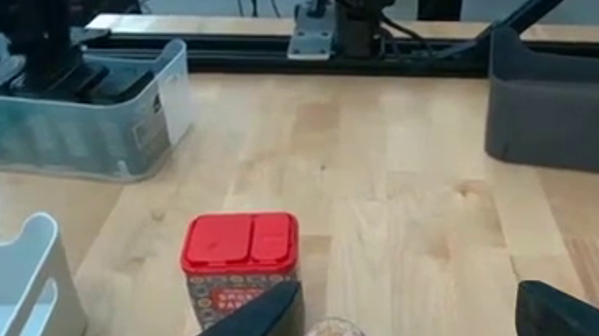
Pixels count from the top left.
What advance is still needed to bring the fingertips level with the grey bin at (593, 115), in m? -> 0.37 meters
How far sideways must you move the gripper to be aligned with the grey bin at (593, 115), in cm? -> Right by 19 centimeters
